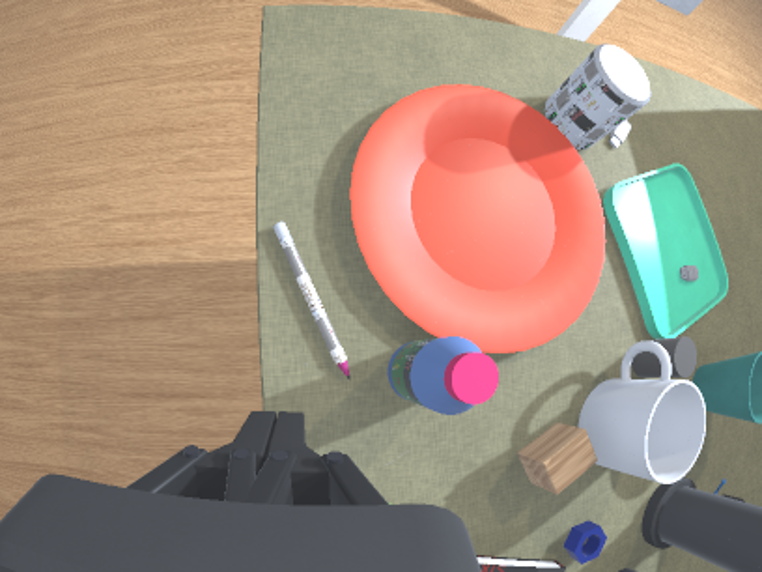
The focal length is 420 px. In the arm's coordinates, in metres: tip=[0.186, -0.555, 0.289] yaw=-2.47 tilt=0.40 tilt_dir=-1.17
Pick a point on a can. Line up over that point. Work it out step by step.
Can: pixel (598, 96)
Spot straight below the gripper: (290, 389)
Error right in the image ~ 0.281 m
Error up in the image ~ 0.253 m
Image right, in the arm's axes = (cos(yaw), sin(yaw)) = (cos(-2.47), sin(-2.47)) = (-0.783, -0.622)
Image up, in the arm's axes = (-sin(yaw), cos(yaw)) = (0.622, -0.783)
Move = error right * image right + error up * image up = 0.281 * (-0.783, -0.622) + 0.253 * (0.622, -0.783) = (-0.063, -0.373) m
Target = tip + move = (0.186, -0.555) + (-0.063, -0.373) = (0.123, -0.928) m
Distance to move = sqrt((-0.063)**2 + (-0.373)**2) = 0.378 m
Lined up to begin with (within 0.02 m)? 0.378 >= 0.02, so no
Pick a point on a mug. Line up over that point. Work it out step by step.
Mug: pixel (630, 415)
Spot straight below the gripper: (290, 389)
Error right in the image ~ 0.279 m
Error up in the image ~ -0.038 m
Image right, in the arm's axes = (cos(yaw), sin(yaw)) = (cos(-2.47), sin(-2.47)) = (-0.783, -0.622)
Image up, in the arm's axes = (-sin(yaw), cos(yaw)) = (0.622, -0.783)
Move = error right * image right + error up * image up = 0.279 * (-0.783, -0.622) + (-0.038) * (0.622, -0.783) = (-0.242, -0.144) m
Target = tip + move = (0.186, -0.555) + (-0.242, -0.144) = (-0.056, -0.699) m
Distance to move = sqrt((-0.242)**2 + (-0.144)**2) = 0.282 m
Lined up to begin with (within 0.02 m)? 0.282 >= 0.02, so no
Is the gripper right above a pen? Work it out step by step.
Pen: pixel (312, 298)
Spot straight below the gripper: (290, 389)
Error right in the image ~ 0.018 m
Error up in the image ~ 0.074 m
Image right, in the arm's axes = (cos(yaw), sin(yaw)) = (cos(-2.47), sin(-2.47)) = (-0.783, -0.622)
Image up, in the arm's axes = (-sin(yaw), cos(yaw)) = (0.622, -0.783)
Move = error right * image right + error up * image up = 0.018 * (-0.783, -0.622) + 0.074 * (0.622, -0.783) = (0.032, -0.069) m
Target = tip + move = (0.186, -0.555) + (0.032, -0.069) = (0.218, -0.624) m
Distance to move = sqrt(0.032**2 + (-0.069)**2) = 0.076 m
Lined up (within 0.02 m)? 0.076 >= 0.02, so no
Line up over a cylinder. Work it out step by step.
Cylinder: pixel (678, 354)
Spot straight below the gripper: (290, 389)
Error right in the image ~ 0.360 m
Error up in the image ~ 0.008 m
Image right, in the arm's axes = (cos(yaw), sin(yaw)) = (cos(-2.47), sin(-2.47)) = (-0.783, -0.622)
Image up, in the arm's axes = (-sin(yaw), cos(yaw)) = (0.622, -0.783)
Move = error right * image right + error up * image up = 0.360 * (-0.783, -0.622) + 0.008 * (0.622, -0.783) = (-0.277, -0.230) m
Target = tip + move = (0.186, -0.555) + (-0.277, -0.230) = (-0.091, -0.785) m
Distance to move = sqrt((-0.277)**2 + (-0.230)**2) = 0.360 m
Lined up to begin with (within 0.02 m)? 0.360 >= 0.02, so no
